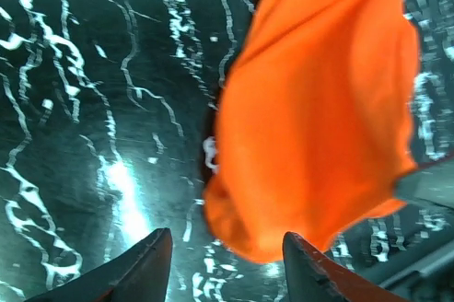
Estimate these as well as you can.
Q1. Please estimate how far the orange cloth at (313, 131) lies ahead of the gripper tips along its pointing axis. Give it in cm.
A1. The orange cloth is 18.0 cm ahead.

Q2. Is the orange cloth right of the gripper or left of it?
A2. The answer is right.

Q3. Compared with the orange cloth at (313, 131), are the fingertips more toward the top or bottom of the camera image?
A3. The fingertips are nearer the bottom of the camera image than the orange cloth at (313, 131).

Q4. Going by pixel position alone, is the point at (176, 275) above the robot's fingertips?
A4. No.

